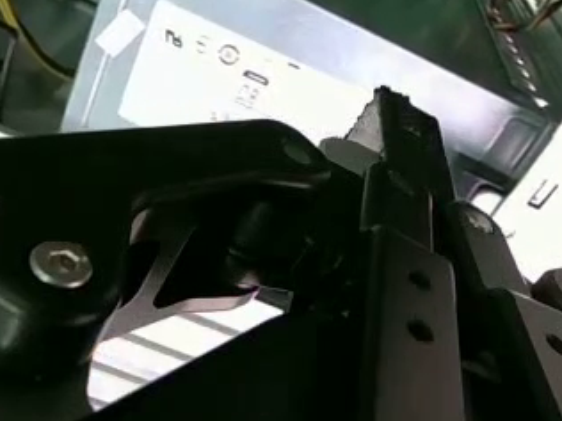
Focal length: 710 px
**In this picture, how far from the camera is the spot at pixel (370, 221), in centimetres?**
around 11cm

**Judging from the image, how far is the spot at pixel (440, 34) from the spot at pixel (169, 205), in centimetres?**
around 16cm

**How far is the spot at pixel (322, 22) from where the picture was taken, in centimetres?**
around 21cm

